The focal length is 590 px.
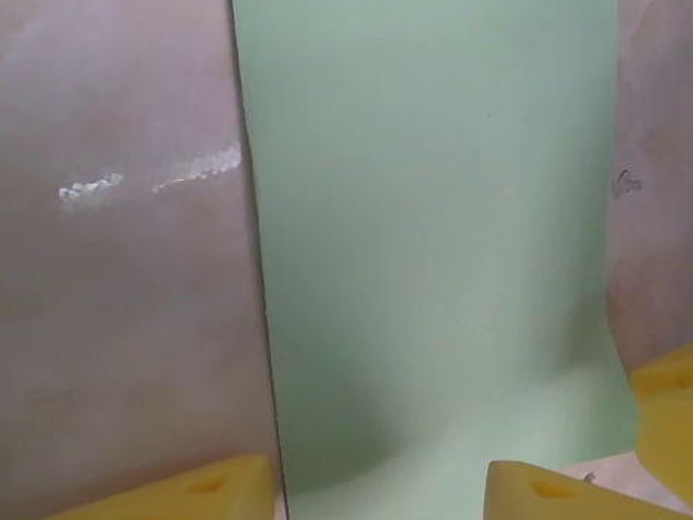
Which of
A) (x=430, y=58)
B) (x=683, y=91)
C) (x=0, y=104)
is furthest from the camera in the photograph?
(x=683, y=91)

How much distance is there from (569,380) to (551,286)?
0.085 ft

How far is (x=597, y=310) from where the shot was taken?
14.6 cm

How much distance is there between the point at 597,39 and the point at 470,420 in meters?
0.09

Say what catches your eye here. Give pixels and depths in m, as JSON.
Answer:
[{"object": "white scuff", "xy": [213, 166], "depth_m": 0.087}]

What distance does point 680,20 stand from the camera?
156mm

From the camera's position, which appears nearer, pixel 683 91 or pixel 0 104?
pixel 0 104

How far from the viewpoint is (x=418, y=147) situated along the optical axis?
0.11 m

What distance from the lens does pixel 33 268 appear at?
0.248 ft

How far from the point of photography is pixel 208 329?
0.09 m

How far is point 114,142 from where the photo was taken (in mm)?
79

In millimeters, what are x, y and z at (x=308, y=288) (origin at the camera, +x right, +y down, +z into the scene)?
(-6, 5, 98)

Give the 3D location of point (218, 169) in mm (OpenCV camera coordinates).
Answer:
(-19, -13, 88)

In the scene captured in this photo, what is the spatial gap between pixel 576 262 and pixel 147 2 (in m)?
0.11

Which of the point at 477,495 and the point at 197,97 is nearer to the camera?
the point at 197,97

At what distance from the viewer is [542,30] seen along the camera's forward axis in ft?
0.41

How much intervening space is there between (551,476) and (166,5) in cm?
8.5

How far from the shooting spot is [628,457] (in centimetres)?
16.0
